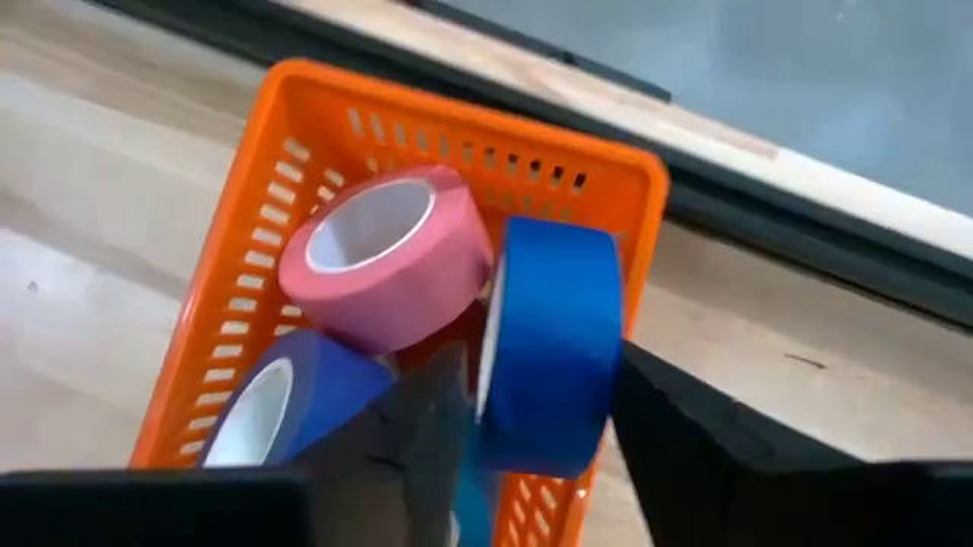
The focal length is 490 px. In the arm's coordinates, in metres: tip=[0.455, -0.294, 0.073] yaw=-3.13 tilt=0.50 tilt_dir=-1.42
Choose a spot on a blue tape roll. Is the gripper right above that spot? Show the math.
Blue tape roll: pixel (552, 339)
Going straight down, the gripper lands at: (543, 358)
Gap right in the picture ≈ 0.001 m
Gap up in the picture ≈ 0.004 m
Picture right, in the arm's axes = (cos(yaw), sin(yaw)) = (cos(-3.13), sin(-3.13)) = (-1.000, -0.012)
Picture up, in the arm's axes = (-sin(yaw), cos(yaw)) = (0.012, -1.000)
Move = gap right × picture right + gap up × picture up = 0.001 × (-1.000, -0.012) + 0.004 × (0.012, -1.000) = (-0.001, -0.004) m
Target = tip + move = (0.455, -0.294) + (-0.001, -0.004) = (0.454, -0.298) m
Distance to move = √((-0.001)² + (-0.004)²) = 0.004 m
Lined up (within 0.02 m)? 0.004 < 0.02, so yes
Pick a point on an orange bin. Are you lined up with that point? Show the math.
Orange bin: pixel (342, 126)
Going straight down, the gripper lands at: (543, 358)
Gap right in the picture ≈ -0.058 m
Gap up in the picture ≈ 0.067 m
Picture right, in the arm's axes = (cos(yaw), sin(yaw)) = (cos(-3.13), sin(-3.13)) = (-1.000, -0.012)
Picture up, in the arm's axes = (-sin(yaw), cos(yaw)) = (0.012, -1.000)
Move = gap right × picture right + gap up × picture up = -0.058 × (-1.000, -0.012) + 0.067 × (0.012, -1.000) = (0.059, -0.066) m
Target = tip + move = (0.455, -0.294) + (0.059, -0.066) = (0.514, -0.360) m
Distance to move = √(0.059² + (-0.066)²) = 0.089 m
Lined up (within 0.02 m)? 0.089 ≥ 0.02, so no
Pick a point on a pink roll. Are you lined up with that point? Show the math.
Pink roll: pixel (386, 263)
Going straight down, the gripper lands at: (543, 358)
Gap right in the picture ≈ -0.040 m
Gap up in the picture ≈ 0.023 m
Picture right, in the arm's axes = (cos(yaw), sin(yaw)) = (cos(-3.13), sin(-3.13)) = (-1.000, -0.012)
Picture up, in the arm's axes = (-sin(yaw), cos(yaw)) = (0.012, -1.000)
Move = gap right × picture right + gap up × picture up = -0.040 × (-1.000, -0.012) + 0.023 × (0.012, -1.000) = (0.040, -0.023) m
Target = tip + move = (0.455, -0.294) + (0.040, -0.023) = (0.495, -0.317) m
Distance to move = √(0.040² + (-0.023)²) = 0.046 m
Lined up (within 0.02 m)? 0.046 ≥ 0.02, so no
